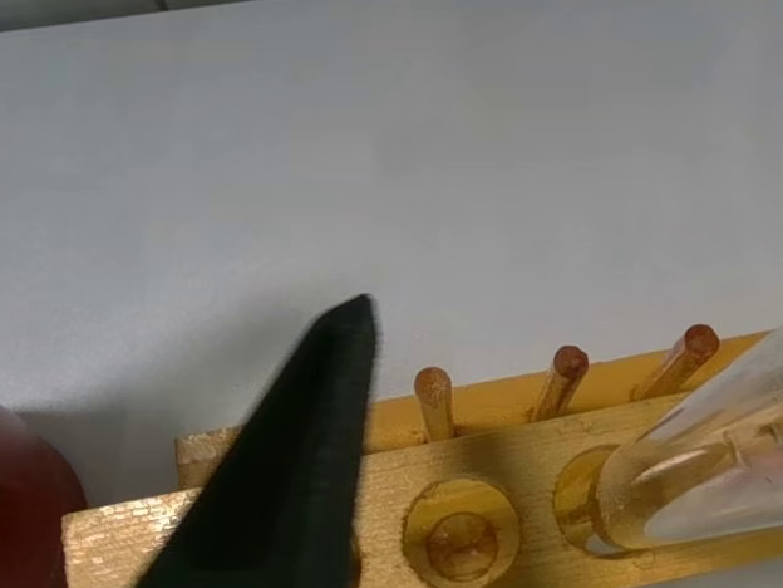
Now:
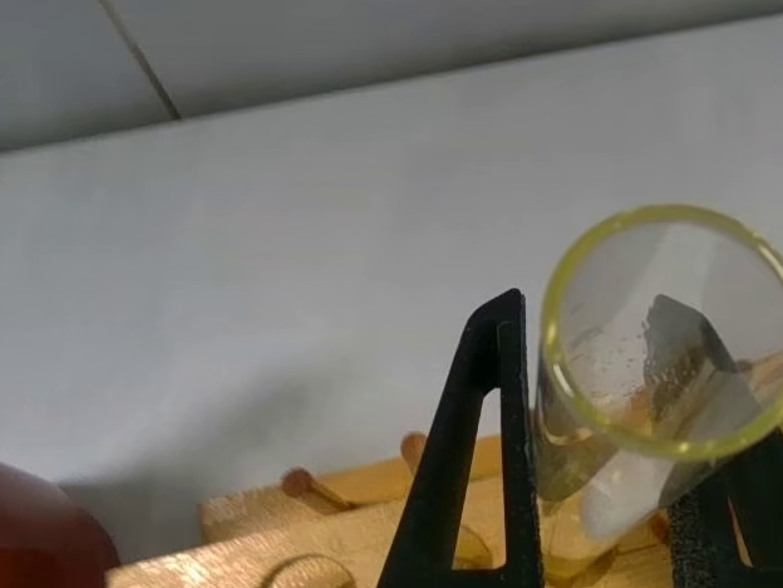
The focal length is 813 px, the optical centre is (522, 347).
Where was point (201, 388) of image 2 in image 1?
[182, 311]
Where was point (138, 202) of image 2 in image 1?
[118, 100]
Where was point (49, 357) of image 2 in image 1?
[11, 268]
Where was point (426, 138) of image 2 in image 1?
[445, 45]
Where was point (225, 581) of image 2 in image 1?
hidden
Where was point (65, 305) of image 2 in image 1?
[31, 211]
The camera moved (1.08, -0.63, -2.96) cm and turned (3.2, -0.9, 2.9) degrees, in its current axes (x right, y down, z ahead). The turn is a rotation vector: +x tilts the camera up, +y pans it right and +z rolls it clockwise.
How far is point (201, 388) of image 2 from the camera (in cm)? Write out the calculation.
In image 1: (182, 311)
Lens distortion: small
With the camera's turn undone = (182, 311) rotated by (-3.2, 0.9, -2.9) degrees = (197, 373)
Parallax in y = 373 - 388 = -15 px
Pixels from centre = 373 - 347 = 26 px
Depth = (focal length · move down - pixels from centre · move ahead) / parallax = (813 · (-0.63) - 26 · (-2.96)) / (-15) = (-512.19 - (-76.96)) / (-15) = -435.23 / (-15) = 29.0 cm
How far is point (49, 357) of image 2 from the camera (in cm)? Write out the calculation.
In image 1: (11, 268)
Lens distortion: small
With the camera's turn undone = (11, 268) rotated by (-3.2, 0.9, -2.9) degrees = (28, 339)
Parallax in x = 28 - 49 = -21 px
Pixels from centre = 28 - 522 = -494 px
Depth = (focal length · move right - pixels from centre · move ahead) / parallax = (813 · 1.08 - (-494) · (-2.96)) / (-21) = (878.04 - 1462.24) / (-21) = -584.2 / (-21) = 27.8 cm
